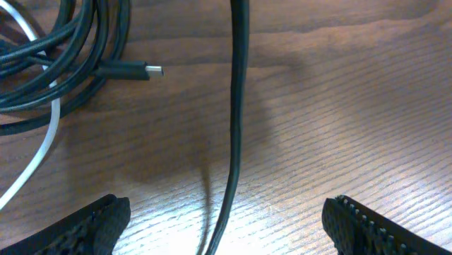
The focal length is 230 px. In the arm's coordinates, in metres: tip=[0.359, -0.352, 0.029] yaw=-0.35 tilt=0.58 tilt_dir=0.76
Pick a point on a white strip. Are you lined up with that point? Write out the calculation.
White strip: at (41, 153)
Spot straight below the gripper: (208, 191)
Gap right in the picture ≈ -0.079 m
Gap up in the picture ≈ 0.021 m
Picture right, in the arm's axes = (cos(yaw), sin(yaw)) = (cos(-0.35), sin(-0.35)) = (0.939, -0.343)
Picture up, in the arm's axes = (-sin(yaw), cos(yaw)) = (0.343, 0.939)
Move = gap right · picture right + gap up · picture up = -0.079 · (0.939, -0.343) + 0.021 · (0.343, 0.939) = (-0.067, 0.047) m
Goal = tip + move = (0.359, -0.352) + (-0.067, 0.047) = (0.292, -0.305) m
Distance to move = √((-0.067)² + 0.047²) = 0.082 m
Lined up (within 0.02 m)? 0.082 ≥ 0.02, so no
